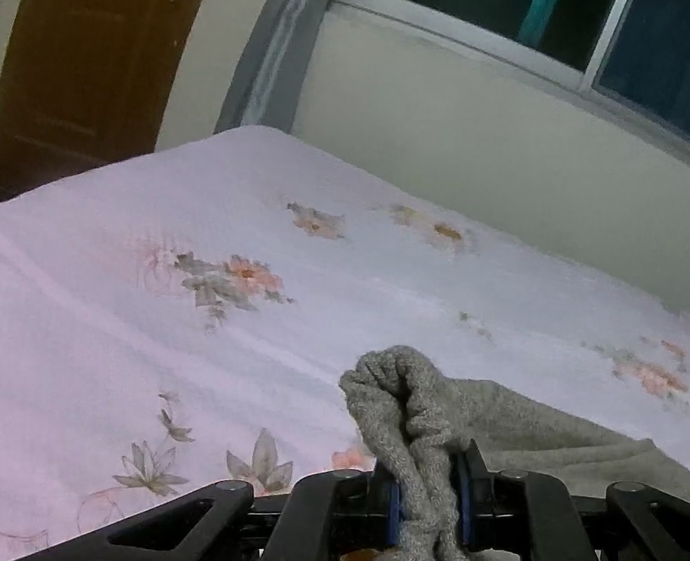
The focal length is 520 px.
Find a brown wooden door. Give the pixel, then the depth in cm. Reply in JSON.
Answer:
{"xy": [99, 1], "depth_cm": 145.5}

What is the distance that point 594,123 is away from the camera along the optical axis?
4.693 feet

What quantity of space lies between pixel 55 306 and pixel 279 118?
3.995 ft

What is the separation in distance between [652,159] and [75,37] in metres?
1.973

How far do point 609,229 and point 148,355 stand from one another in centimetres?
154.1

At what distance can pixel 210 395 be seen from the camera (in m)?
0.301

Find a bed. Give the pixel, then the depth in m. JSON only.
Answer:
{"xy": [77, 287], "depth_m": 0.342}

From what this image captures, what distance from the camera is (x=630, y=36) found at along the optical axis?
1364 mm

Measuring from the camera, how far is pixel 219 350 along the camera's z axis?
1.135ft

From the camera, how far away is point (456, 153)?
1.504 m

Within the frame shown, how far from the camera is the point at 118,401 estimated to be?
0.873ft

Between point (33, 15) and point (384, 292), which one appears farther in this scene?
point (33, 15)

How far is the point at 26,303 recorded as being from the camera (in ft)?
0.991

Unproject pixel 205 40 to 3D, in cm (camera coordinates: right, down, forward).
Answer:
(-45.1, -74.6, 146.7)

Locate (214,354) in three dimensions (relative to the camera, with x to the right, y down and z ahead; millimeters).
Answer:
(-88, 48, 340)

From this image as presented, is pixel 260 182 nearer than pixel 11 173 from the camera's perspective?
Yes

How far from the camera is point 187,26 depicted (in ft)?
4.788

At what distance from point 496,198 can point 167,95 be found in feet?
3.561

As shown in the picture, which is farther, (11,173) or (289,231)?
(11,173)
